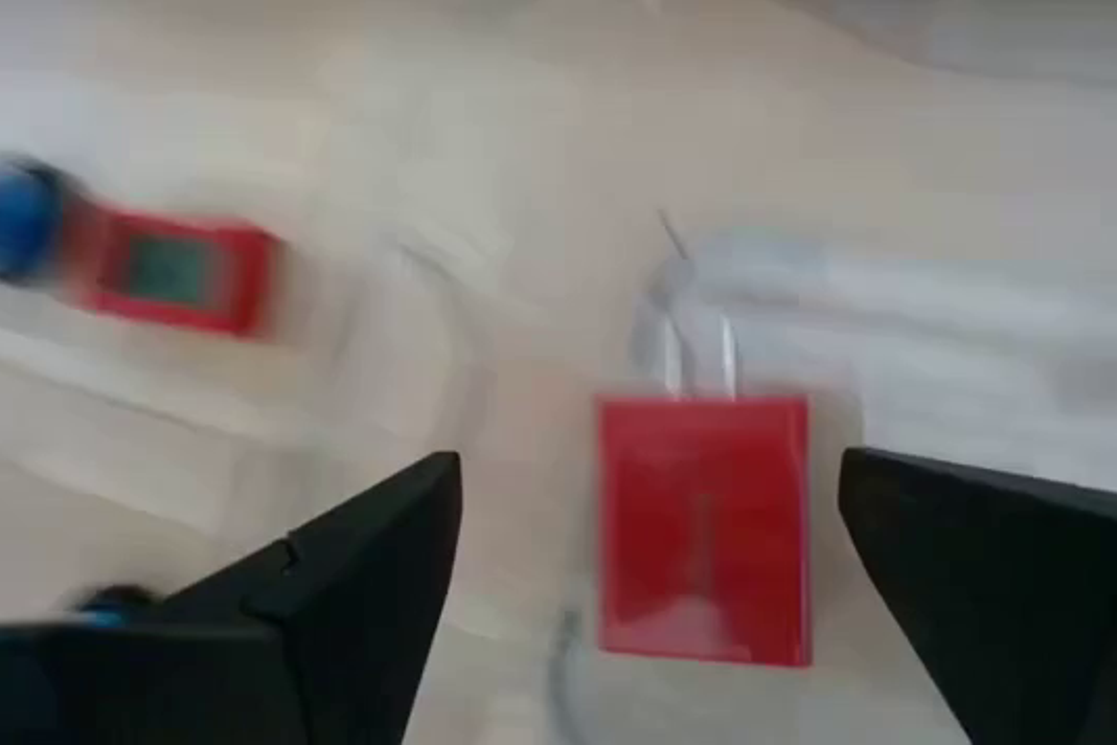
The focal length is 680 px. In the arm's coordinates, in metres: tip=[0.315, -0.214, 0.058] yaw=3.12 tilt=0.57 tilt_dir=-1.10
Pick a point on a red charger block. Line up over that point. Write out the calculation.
Red charger block: pixel (703, 461)
Going straight down, the gripper lands at: (695, 476)
Gap right in the image ≈ 0.001 m
Gap up in the image ≈ 0.003 m
Image right, in the arm's axes = (cos(yaw), sin(yaw)) = (cos(3.12), sin(3.12)) = (-1.000, 0.022)
Image up, in the arm's axes = (-sin(yaw), cos(yaw)) = (-0.022, -1.000)
Move = gap right · image right + gap up · image up = 0.001 · (-1.000, 0.022) + 0.003 · (-0.022, -1.000) = (-0.001, -0.003) m
Target = tip + move = (0.315, -0.214) + (-0.001, -0.003) = (0.314, -0.217) m
Length of the move = √((-0.001)² + (-0.003)²) = 0.003 m
Lined up already (within 0.02 m)? 0.003 < 0.02, so yes
